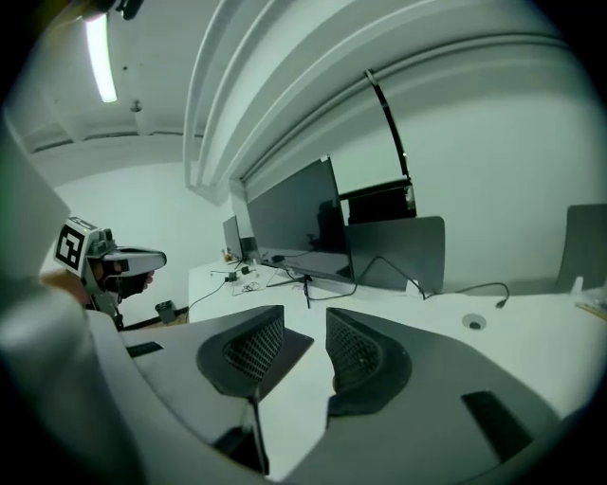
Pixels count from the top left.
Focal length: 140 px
Is point (335, 113) farther from the camera than point (232, 167), or is it the other way around?
a. point (232, 167)
b. point (335, 113)
Answer: a
Is point (213, 242) farther from the camera than point (253, 265), or is it the other way around?
a. point (253, 265)
b. point (213, 242)
Answer: b
Is point (364, 179) farther from the camera than point (322, 299), or is it the other way around?
a. point (322, 299)
b. point (364, 179)
Answer: b
What depth does the camera see point (299, 169) at?
a. 292 cm
b. 145 cm
c. 102 cm
d. 206 cm
Answer: c
Please compute the straight-line distance between point (213, 242) and point (232, 167).
a. 74 cm
b. 20 cm
c. 141 cm
d. 39 cm
Answer: c
Say how far point (364, 179) is from point (322, 299).
a. 121 cm
b. 33 cm
c. 63 cm
Answer: c
